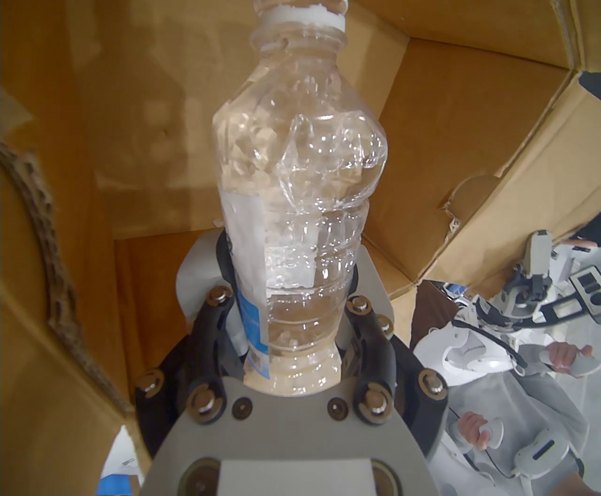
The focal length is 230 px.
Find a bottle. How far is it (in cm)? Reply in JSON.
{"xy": [295, 165], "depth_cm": 6.7}
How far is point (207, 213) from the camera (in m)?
0.242
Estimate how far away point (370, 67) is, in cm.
22.2
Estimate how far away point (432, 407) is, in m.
0.061
